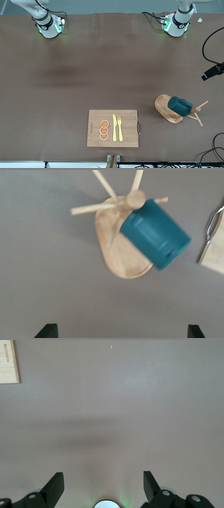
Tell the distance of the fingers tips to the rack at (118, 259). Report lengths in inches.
16.5
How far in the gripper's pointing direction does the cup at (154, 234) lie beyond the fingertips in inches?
6.4
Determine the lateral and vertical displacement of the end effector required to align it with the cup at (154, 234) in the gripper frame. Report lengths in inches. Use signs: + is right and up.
(+1.4, +3.0)
